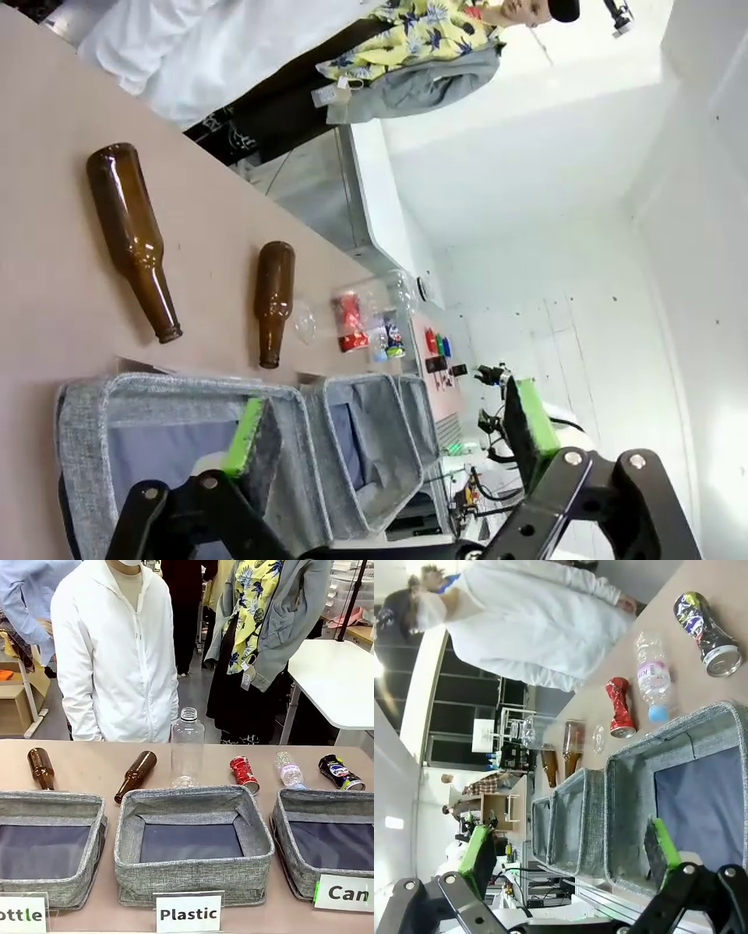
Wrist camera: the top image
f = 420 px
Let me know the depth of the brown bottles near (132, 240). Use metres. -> 0.331 metres
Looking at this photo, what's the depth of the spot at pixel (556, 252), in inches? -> 128.8 inches
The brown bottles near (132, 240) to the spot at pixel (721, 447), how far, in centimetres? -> 352.1 centimetres
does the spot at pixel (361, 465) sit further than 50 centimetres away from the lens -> yes
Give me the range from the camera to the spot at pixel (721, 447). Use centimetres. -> 216.3 centimetres
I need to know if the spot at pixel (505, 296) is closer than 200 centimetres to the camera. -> no
